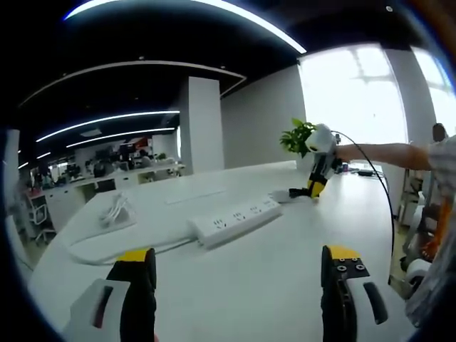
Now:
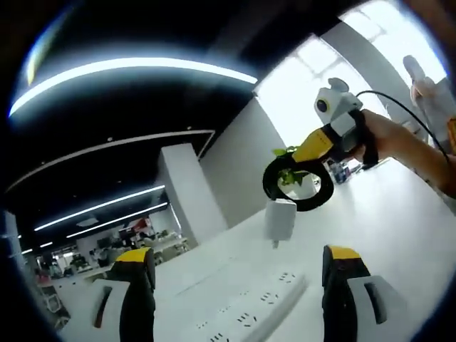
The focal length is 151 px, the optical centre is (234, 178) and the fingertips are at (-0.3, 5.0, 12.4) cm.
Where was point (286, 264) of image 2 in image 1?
[260, 202]
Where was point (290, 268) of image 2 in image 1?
[260, 205]
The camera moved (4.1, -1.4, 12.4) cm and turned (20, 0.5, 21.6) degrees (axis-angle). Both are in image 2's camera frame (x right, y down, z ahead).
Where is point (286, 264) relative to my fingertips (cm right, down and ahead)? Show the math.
Same point in image 1: (260, 202)
Lens distortion: too large to triangulate
Depth: about 27.5 cm
Right of the camera: about 11.1 cm
Down from the camera: about 18.5 cm
Offset = (right, down, depth) - fingertips = (11.1, 18.5, 27.5) - (-0.3, 5.0, 12.4) = (11.4, 13.5, 15.1) cm
Between the fingers? no
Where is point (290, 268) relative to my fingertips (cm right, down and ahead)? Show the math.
Same point in image 1: (260, 205)
Lens distortion: too large to triangulate
Depth: about 20.1 cm
Right of the camera: about 9.0 cm
Down from the camera: about 14.6 cm
Offset = (right, down, depth) - fingertips = (9.0, 14.6, 20.1) - (-0.3, 5.0, 12.4) = (9.3, 9.6, 7.7) cm
Between the fingers? no
